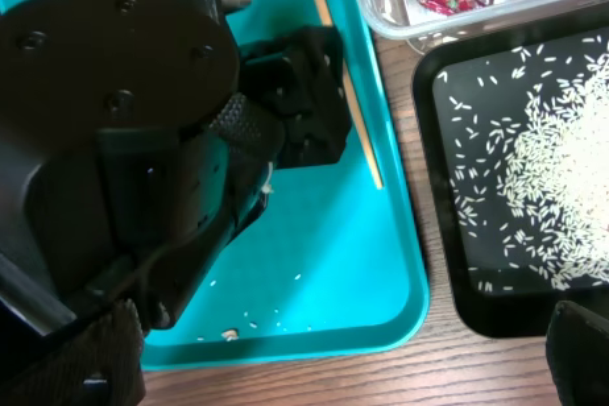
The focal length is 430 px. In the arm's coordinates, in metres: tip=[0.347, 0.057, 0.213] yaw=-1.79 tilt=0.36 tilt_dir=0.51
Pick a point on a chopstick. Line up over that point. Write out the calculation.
Chopstick: at (364, 137)
Spot straight below the gripper: (417, 168)
Error right in the picture ≈ -0.038 m
Error up in the picture ≈ 0.021 m
Picture right, in the arm's axes = (cos(yaw), sin(yaw)) = (cos(-1.79), sin(-1.79)) = (-0.217, -0.976)
Picture up, in the arm's axes = (-sin(yaw), cos(yaw)) = (0.976, -0.217)
Move = error right * picture right + error up * picture up = -0.038 * (-0.217, -0.976) + 0.021 * (0.976, -0.217) = (0.029, 0.033) m
Goal = tip + move = (0.347, 0.057) + (0.029, 0.033) = (0.376, 0.090) m
Distance to move = sqrt(0.029^2 + 0.033^2) = 0.044 m
Already lined up (within 0.02 m)? 0.044 >= 0.02, so no
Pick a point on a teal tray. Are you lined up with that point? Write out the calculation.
Teal tray: at (332, 235)
Spot straight below the gripper: (417, 168)
Error right in the picture ≈ -0.061 m
Error up in the picture ≈ -0.054 m
Picture right, in the arm's axes = (cos(yaw), sin(yaw)) = (cos(-1.79), sin(-1.79)) = (-0.217, -0.976)
Picture up, in the arm's axes = (-sin(yaw), cos(yaw)) = (0.976, -0.217)
Move = error right * picture right + error up * picture up = -0.061 * (-0.217, -0.976) + (-0.054) * (0.976, -0.217) = (-0.039, 0.071) m
Goal = tip + move = (0.347, 0.057) + (-0.039, 0.071) = (0.308, 0.128) m
Distance to move = sqrt((-0.039)^2 + 0.071^2) = 0.081 m
Lined up (within 0.02 m)? 0.081 >= 0.02, so no
